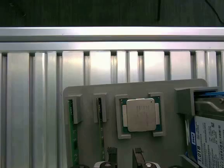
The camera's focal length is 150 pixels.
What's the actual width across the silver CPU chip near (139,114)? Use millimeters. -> 38 millimetres, roughly.
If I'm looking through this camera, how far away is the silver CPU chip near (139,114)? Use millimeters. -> Depth: 201 millimetres.
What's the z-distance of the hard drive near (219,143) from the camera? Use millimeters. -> Around 144 millimetres.
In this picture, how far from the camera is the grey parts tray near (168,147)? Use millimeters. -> That's 215 millimetres.
